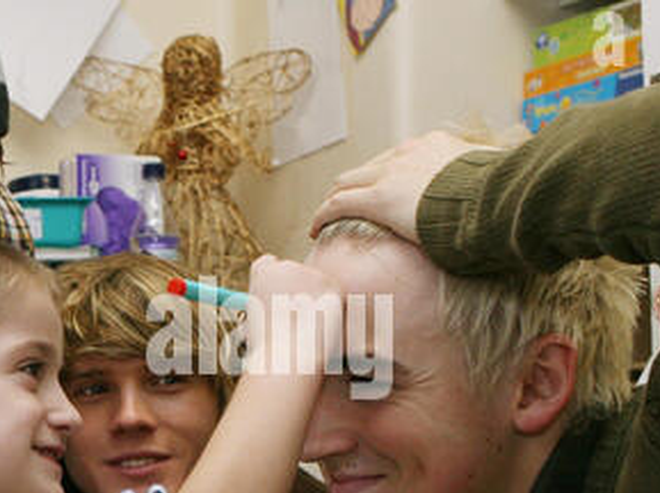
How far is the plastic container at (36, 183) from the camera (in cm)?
206.1
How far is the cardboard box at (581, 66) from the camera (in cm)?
186.7
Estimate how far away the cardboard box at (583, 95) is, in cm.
183.7
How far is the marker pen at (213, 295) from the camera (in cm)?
91.4
